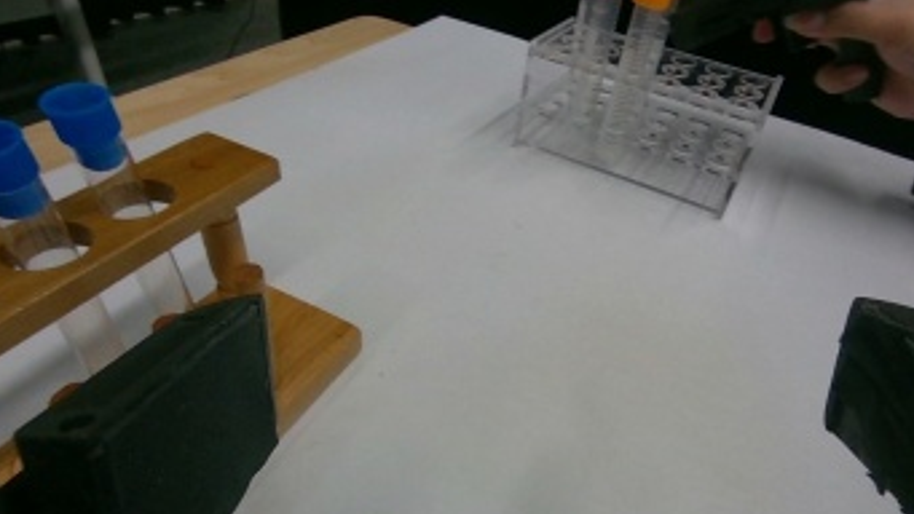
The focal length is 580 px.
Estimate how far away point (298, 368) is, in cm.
23.0
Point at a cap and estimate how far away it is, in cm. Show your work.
Position in the image: (76, 103)
Endpoints: (63, 139), (114, 109)
Apparent size = √((114 − 63)² + (139 − 109)²) = 59 px
Actual size ≈ 1.5 cm
Depth = focal length × actual size ÷ apparent size = 580 × 1.5 ÷ 59 = 14.7 cm
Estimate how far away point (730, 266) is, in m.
0.344
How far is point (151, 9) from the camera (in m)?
2.045
